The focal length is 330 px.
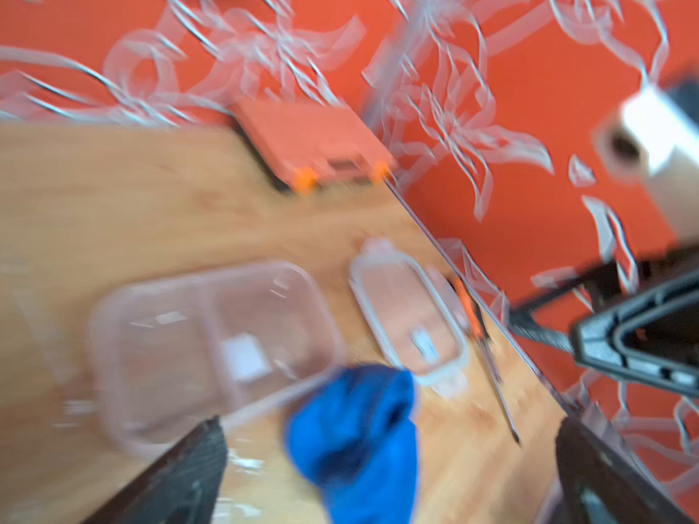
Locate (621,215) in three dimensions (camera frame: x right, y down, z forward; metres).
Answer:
(0.422, -0.068, 0.475)

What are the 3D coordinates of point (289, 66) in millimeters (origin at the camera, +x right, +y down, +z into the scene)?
(-110, -345, 627)

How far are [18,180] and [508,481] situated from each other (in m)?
0.667

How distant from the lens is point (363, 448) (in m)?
0.329

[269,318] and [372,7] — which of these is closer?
[269,318]

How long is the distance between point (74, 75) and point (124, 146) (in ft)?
0.327

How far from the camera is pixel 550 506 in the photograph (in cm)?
42.0

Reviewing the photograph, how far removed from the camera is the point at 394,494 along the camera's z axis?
334 mm

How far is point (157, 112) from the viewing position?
569 millimetres

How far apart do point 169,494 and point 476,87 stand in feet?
2.226

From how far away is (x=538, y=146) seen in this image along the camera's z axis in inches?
20.99

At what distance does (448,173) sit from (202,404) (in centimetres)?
57.0

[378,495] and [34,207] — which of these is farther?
[34,207]

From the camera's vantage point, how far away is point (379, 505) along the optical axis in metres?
0.328

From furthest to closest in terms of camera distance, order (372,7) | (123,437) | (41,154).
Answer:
(372,7), (41,154), (123,437)

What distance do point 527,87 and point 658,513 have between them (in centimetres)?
60.7

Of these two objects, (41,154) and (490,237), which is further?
(490,237)

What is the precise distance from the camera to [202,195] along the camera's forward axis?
503 millimetres

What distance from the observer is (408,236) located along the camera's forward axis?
0.646 metres

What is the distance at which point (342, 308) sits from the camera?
0.482 metres

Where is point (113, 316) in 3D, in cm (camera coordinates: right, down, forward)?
(-23.3, 4.9, 36.3)

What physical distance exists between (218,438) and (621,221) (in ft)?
1.980

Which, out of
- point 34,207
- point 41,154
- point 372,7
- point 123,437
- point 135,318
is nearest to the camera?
point 123,437
